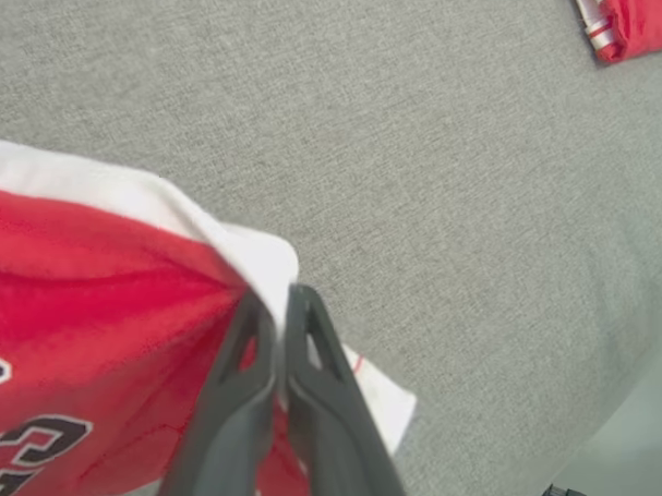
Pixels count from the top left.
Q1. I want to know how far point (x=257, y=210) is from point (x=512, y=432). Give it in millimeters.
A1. 176 millimeters

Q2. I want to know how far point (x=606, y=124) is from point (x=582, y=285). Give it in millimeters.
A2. 118 millimeters

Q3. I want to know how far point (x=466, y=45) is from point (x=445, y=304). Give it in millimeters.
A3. 152 millimeters

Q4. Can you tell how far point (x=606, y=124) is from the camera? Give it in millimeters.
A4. 377 millimeters

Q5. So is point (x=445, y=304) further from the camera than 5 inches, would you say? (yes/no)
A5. yes

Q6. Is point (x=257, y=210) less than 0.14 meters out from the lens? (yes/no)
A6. no

